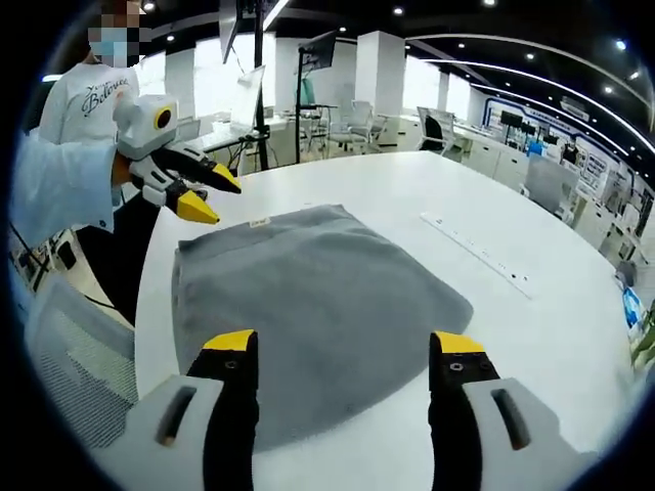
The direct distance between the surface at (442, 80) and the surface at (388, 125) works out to 3.34 m.
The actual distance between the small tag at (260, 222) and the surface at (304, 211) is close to 0.09 m.
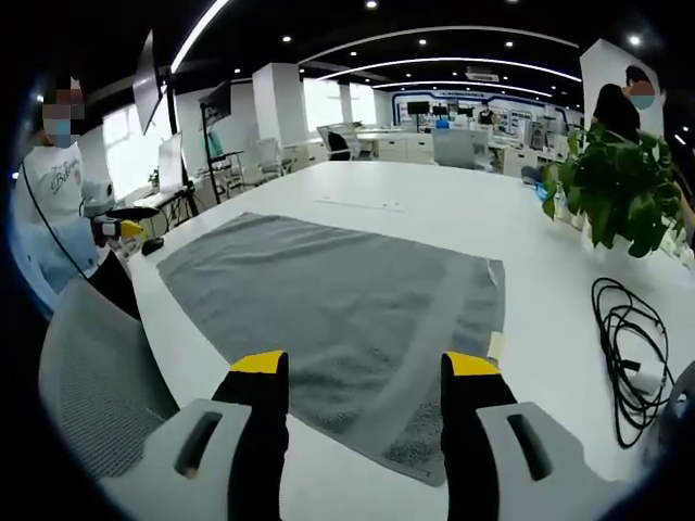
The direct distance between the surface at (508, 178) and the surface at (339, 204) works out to 0.74 m.
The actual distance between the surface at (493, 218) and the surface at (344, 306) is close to 0.41 m.
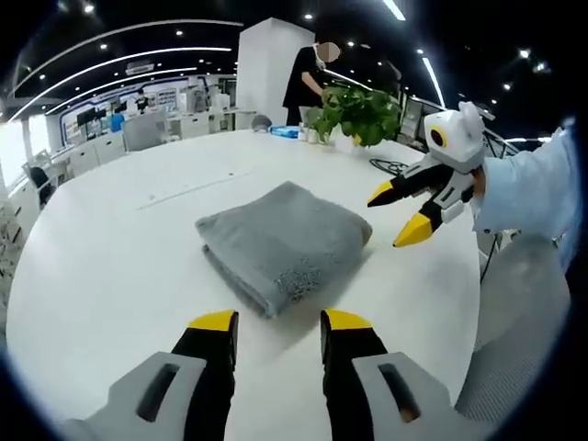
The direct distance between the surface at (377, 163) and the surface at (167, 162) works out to 0.76 m.
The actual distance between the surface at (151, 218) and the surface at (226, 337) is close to 0.31 m.
